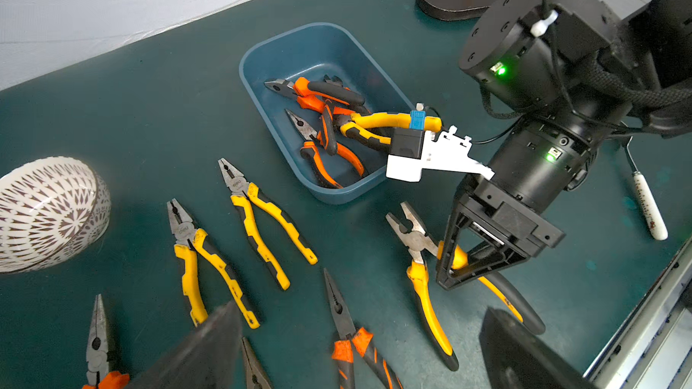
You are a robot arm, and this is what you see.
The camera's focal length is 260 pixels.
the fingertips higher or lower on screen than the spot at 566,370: higher
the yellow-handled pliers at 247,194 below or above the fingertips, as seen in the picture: above
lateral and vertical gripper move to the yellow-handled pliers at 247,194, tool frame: left 141 millimeters; down 71 millimeters
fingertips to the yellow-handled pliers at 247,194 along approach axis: 212 millimeters
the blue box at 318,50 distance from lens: 405 millimeters
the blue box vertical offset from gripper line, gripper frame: up 75 millimeters
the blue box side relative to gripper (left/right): left
